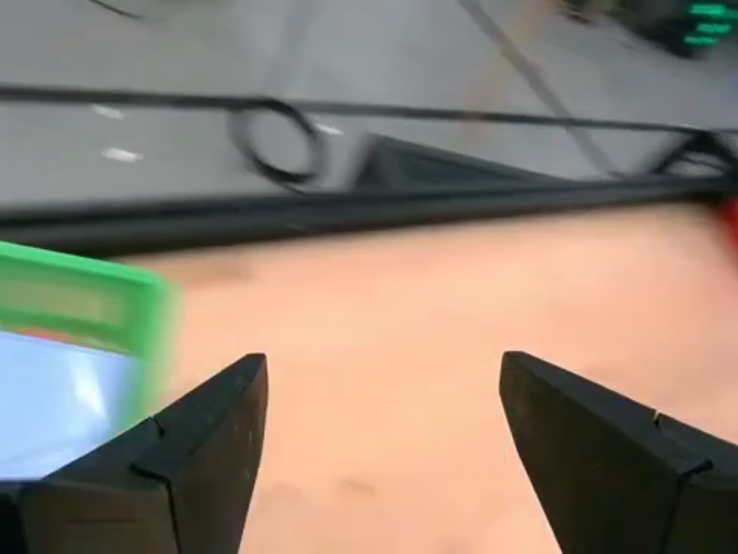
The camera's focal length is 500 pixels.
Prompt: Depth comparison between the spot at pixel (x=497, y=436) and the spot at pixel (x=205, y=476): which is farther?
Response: The spot at pixel (x=497, y=436).

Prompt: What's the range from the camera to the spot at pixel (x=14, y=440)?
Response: 11.7 cm.

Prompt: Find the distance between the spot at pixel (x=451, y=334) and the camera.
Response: 27.4 cm.

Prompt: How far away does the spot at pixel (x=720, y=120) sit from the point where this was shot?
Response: 338.2 cm.

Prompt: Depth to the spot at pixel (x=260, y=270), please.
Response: 24.7 cm.

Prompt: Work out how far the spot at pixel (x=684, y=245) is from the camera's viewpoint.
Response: 44.3 cm.

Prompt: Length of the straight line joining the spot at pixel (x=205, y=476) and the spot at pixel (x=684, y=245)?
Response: 47.9 cm.

